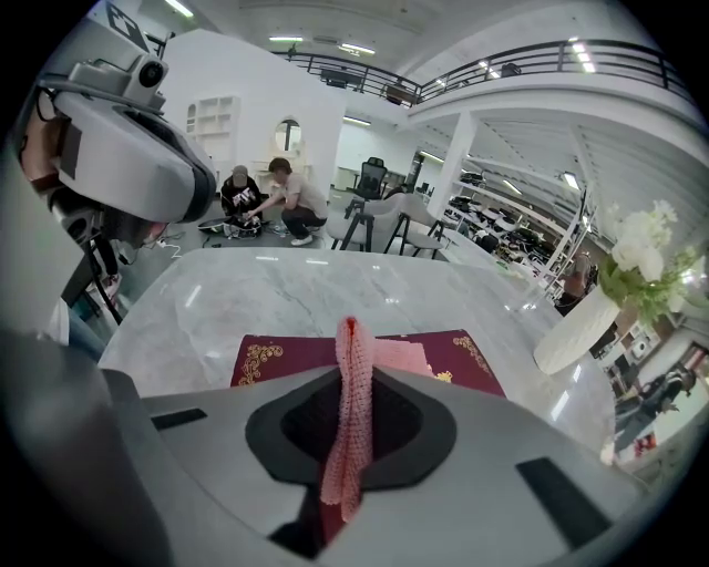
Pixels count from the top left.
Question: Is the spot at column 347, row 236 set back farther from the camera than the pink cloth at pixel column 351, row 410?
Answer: Yes.

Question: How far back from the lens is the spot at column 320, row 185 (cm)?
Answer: 295.8 cm.

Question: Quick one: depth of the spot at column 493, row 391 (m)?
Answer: 0.115 m.

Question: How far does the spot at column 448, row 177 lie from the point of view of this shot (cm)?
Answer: 231.9 cm.

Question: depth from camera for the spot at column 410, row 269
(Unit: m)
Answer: 0.350 m.

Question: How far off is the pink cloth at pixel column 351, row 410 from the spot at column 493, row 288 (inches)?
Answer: 19.7 in.

